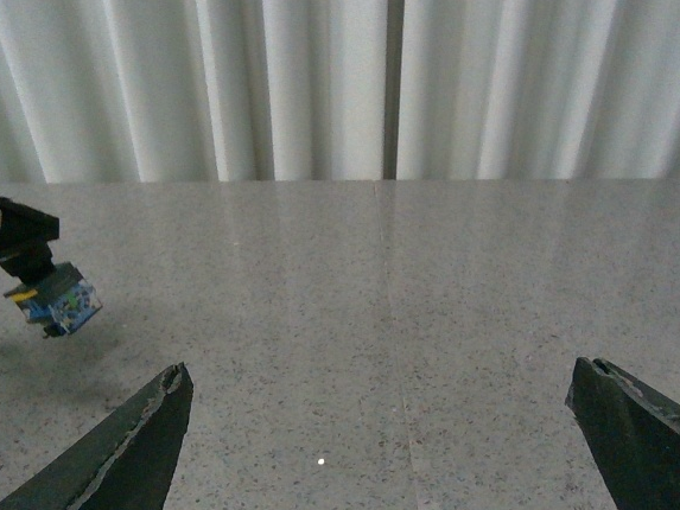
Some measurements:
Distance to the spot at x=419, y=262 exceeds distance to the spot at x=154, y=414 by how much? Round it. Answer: The spot at x=419, y=262 sits 0.39 m further back.
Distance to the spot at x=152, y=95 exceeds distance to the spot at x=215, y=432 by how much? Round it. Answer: The spot at x=152, y=95 sits 0.36 m further back.
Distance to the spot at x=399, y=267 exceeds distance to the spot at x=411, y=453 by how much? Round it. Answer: The spot at x=399, y=267 sits 0.19 m further back.
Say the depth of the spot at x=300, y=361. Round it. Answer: Somewhere near 0.34 m.
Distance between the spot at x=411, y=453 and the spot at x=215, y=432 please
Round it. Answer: The distance is about 0.12 m.
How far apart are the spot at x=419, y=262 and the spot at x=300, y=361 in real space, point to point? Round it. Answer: ~0.18 m
